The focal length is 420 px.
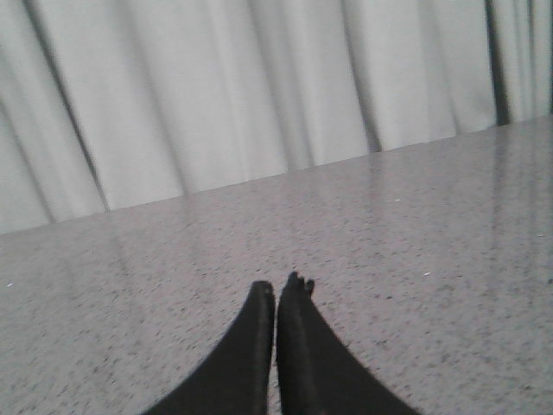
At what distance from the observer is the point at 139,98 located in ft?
1.773

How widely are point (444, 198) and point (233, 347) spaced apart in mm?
418

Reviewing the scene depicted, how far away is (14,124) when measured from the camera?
0.513 metres

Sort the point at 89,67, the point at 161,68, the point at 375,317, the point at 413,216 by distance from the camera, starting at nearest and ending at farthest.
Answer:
the point at 375,317 → the point at 413,216 → the point at 89,67 → the point at 161,68

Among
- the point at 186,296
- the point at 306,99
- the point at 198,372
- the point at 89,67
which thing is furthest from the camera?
the point at 306,99

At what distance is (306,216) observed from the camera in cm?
46.4

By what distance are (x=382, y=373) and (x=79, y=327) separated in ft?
0.739

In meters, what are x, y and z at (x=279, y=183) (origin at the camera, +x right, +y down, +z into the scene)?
(0.003, -0.009, 0.579)

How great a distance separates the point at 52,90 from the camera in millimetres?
508

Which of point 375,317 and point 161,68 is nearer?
point 375,317

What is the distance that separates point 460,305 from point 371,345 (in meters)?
0.071

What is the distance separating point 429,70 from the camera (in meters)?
0.634

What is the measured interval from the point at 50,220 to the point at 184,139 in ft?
0.660

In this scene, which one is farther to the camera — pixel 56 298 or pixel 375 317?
pixel 56 298

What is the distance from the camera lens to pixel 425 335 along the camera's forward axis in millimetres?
260

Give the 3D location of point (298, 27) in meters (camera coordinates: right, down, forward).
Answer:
(0.029, -0.217, 0.570)

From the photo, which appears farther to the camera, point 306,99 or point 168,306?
point 306,99

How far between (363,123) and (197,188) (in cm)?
27.1

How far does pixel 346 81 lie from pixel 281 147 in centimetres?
13.4

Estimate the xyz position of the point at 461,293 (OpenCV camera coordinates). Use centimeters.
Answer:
(12.7, 7.1, 29.5)

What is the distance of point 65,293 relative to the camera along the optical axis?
0.379 metres

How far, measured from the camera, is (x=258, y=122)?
0.586m

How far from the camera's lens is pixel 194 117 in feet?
1.929
